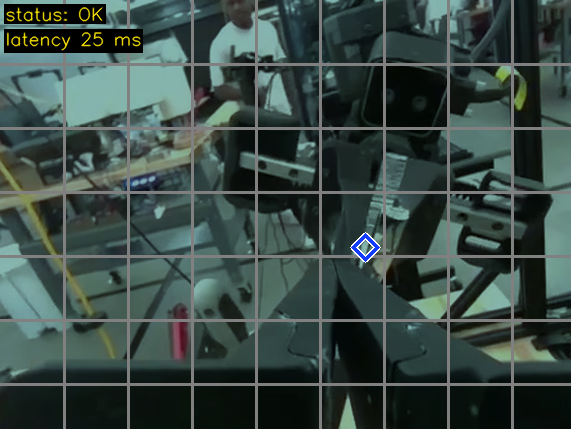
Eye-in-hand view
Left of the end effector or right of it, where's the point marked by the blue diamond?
Right
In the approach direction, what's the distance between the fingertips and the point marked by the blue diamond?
7.3 centimetres
